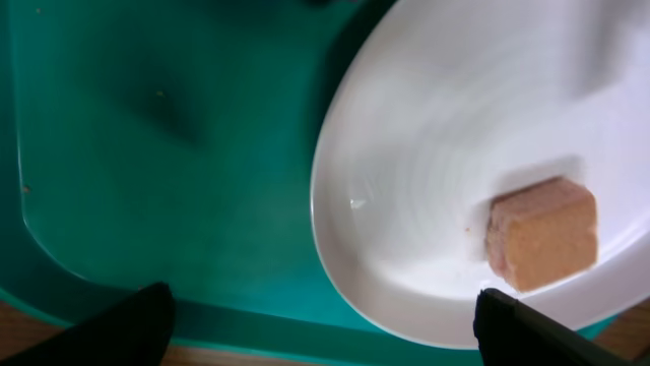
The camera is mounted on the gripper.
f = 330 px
I need to point straight at the teal tray at column 168, row 93. How much left/right, how much up/down in centimetres?
left: 5.4; up: 5.0
Would the hand remain short of the teal tray at column 168, row 93 following a 9 centimeters forward move along its axis? Answer yes or no.
No.
